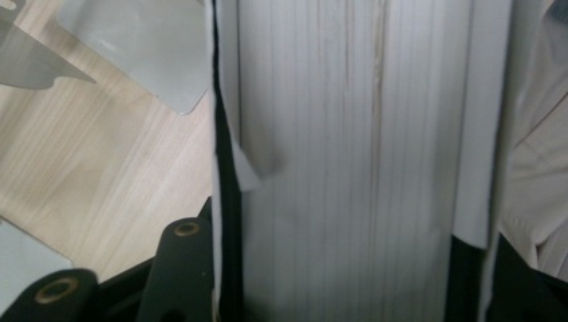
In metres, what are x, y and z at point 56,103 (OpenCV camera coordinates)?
(-0.195, -0.049, 0.248)

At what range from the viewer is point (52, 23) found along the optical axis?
24.1 cm

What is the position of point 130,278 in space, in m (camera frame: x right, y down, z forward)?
(-0.034, 0.026, 0.064)

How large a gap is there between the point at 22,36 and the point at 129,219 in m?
0.176

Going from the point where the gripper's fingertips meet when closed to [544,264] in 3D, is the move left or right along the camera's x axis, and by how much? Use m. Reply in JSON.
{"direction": "right", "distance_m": 0.249}

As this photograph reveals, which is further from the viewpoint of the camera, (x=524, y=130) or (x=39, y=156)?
(x=524, y=130)

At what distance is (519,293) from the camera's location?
54mm

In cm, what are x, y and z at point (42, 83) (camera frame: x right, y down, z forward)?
(-20.6, -6.6, 24.6)

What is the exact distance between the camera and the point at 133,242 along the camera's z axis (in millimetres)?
260

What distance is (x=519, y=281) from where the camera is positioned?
0.186 feet

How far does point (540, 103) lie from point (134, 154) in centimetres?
41.6

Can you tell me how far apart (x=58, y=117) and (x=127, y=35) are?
0.305 feet

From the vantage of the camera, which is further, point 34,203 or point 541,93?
point 541,93

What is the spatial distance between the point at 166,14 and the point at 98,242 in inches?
8.19

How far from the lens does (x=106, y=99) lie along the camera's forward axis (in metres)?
0.248

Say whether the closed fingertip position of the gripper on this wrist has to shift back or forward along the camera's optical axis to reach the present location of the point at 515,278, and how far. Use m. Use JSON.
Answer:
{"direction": "back", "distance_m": 0.056}

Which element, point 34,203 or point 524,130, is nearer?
point 34,203

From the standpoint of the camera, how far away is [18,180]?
0.831 feet

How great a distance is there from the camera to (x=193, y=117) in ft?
0.820

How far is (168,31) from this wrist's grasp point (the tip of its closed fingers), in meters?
0.204

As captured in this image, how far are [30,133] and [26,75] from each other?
0.049 meters

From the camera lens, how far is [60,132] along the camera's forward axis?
0.820ft

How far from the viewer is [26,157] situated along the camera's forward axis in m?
0.251

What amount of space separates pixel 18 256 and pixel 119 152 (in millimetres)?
132

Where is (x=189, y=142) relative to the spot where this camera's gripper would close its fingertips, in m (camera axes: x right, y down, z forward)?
(-0.092, -0.023, 0.139)
